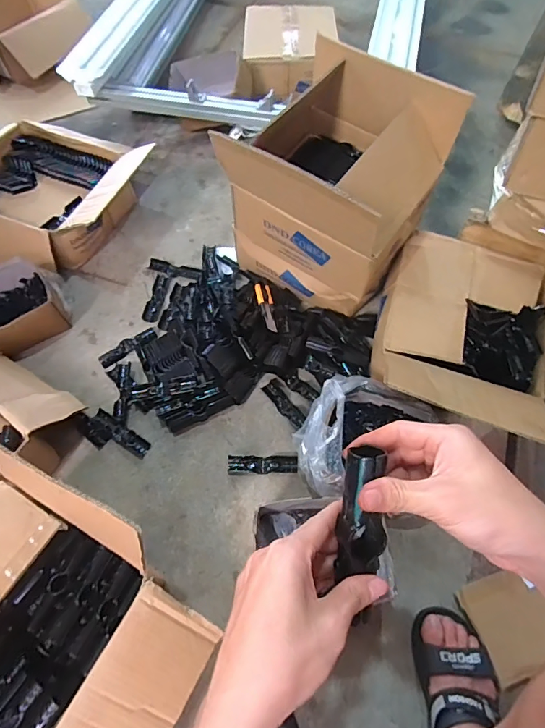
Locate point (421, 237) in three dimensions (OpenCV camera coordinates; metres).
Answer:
(0.314, -0.266, 0.914)

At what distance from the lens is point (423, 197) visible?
0.800 m

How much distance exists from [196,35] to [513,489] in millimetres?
1906

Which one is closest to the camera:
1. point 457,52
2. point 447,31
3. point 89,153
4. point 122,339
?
point 122,339

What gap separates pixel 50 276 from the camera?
1.003 metres

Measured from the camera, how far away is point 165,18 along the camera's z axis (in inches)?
54.27

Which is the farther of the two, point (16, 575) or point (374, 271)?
point (374, 271)

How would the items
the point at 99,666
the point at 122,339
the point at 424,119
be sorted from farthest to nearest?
the point at 122,339 > the point at 424,119 > the point at 99,666

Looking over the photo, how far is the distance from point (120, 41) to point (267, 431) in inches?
44.67

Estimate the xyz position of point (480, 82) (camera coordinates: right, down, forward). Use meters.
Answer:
(0.612, -0.829, 1.280)

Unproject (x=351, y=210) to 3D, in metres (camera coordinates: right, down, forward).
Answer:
(0.115, -0.224, 0.633)

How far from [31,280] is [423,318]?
85.5cm

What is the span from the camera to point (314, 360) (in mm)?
872

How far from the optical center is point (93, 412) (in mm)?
860

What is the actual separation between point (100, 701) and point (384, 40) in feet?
4.939

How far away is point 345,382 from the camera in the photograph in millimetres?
775

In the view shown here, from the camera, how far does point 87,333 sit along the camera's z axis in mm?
966

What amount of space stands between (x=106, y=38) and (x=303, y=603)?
1.393 meters

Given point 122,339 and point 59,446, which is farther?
point 122,339

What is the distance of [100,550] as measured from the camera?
2.104 feet

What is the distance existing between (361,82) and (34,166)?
82.0cm

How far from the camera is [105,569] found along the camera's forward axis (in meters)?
0.630
